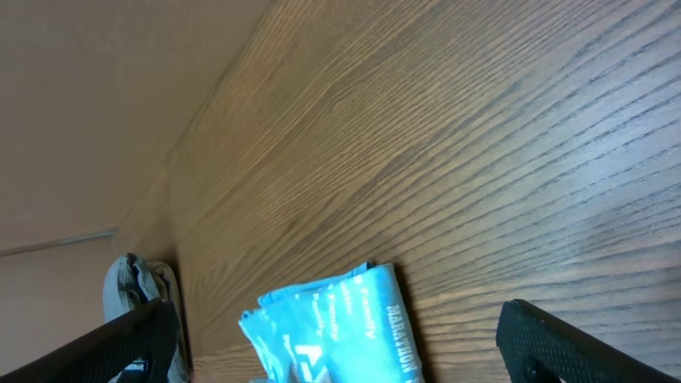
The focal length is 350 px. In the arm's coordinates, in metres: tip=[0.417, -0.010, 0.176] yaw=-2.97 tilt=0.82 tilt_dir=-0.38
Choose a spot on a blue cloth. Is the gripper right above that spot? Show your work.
Blue cloth: pixel (327, 330)
Where the gripper would land: (526, 236)
Offset right in the image: about -0.156 m
Offset up in the image: about -0.102 m
Image right, in the arm's axes = (cos(yaw), sin(yaw)) = (cos(-2.97), sin(-2.97)) = (-0.985, -0.171)
Image up, in the arm's axes = (-sin(yaw), cos(yaw)) = (0.171, -0.985)
Move = offset right * image right + offset up * image up = -0.156 * (-0.985, -0.171) + (-0.102) * (0.171, -0.985) = (0.136, 0.127) m
New position = tip + move = (0.417, -0.010) + (0.136, 0.127) = (0.553, 0.117) m
Length of the move = sqrt(0.136^2 + 0.127^2) = 0.186 m
Lined up (within 0.02 m)? 0.186 >= 0.02, so no
